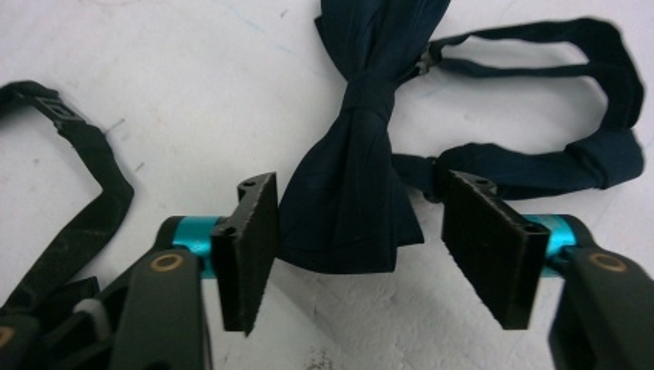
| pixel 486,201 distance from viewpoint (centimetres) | 7.4 |
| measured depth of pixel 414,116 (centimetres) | 13.4 |
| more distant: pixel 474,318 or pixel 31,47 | pixel 31,47 |
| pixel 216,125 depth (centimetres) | 13.7 |
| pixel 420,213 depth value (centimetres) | 12.5 |
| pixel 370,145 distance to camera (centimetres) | 9.3 |
